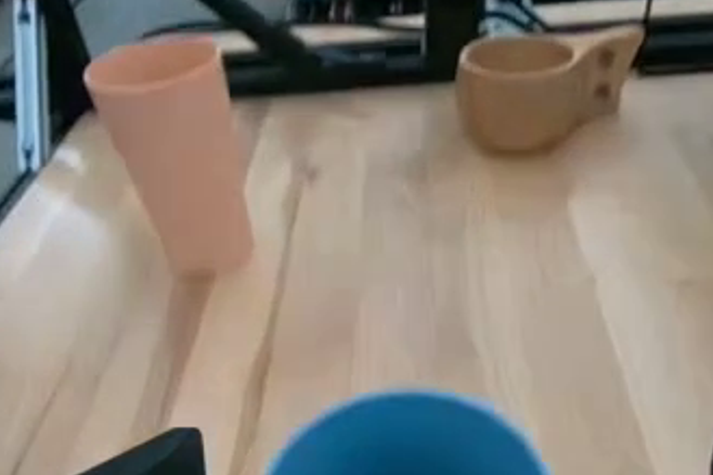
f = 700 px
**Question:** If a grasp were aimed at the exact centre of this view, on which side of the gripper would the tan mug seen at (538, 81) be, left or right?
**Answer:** right

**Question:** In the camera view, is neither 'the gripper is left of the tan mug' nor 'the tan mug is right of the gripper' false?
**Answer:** yes

